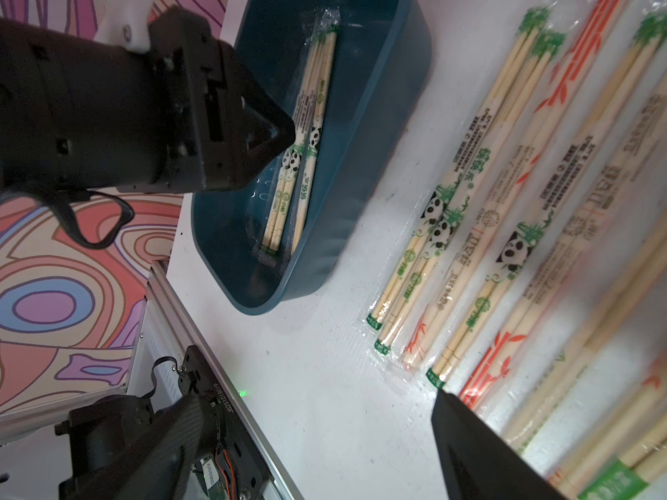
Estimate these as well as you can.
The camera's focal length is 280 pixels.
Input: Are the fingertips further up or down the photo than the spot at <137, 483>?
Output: In the photo, the fingertips appear further up.
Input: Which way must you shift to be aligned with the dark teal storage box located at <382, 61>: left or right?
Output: Pretty sure it's right.
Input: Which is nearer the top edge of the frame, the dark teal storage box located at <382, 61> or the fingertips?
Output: The dark teal storage box located at <382, 61> is nearer the top of the frame than the fingertips.
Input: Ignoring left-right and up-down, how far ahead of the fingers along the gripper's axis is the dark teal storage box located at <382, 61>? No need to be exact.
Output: Approximately 5in.
